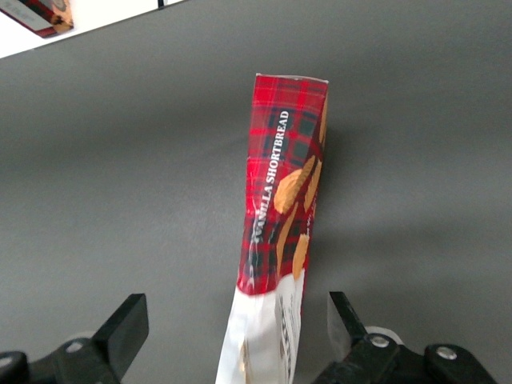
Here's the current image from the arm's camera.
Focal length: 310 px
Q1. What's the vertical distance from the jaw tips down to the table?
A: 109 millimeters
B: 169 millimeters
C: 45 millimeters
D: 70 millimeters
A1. A: 109 millimeters

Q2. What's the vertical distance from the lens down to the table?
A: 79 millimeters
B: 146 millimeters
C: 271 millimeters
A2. C: 271 millimeters

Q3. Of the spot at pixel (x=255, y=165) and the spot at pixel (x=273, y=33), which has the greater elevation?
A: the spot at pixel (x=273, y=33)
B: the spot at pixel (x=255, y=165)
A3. B: the spot at pixel (x=255, y=165)

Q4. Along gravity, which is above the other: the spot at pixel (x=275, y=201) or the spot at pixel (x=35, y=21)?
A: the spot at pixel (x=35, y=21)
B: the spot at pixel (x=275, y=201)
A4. B: the spot at pixel (x=275, y=201)

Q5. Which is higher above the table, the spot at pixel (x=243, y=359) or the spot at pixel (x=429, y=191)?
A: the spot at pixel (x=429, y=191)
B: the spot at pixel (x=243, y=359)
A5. B: the spot at pixel (x=243, y=359)

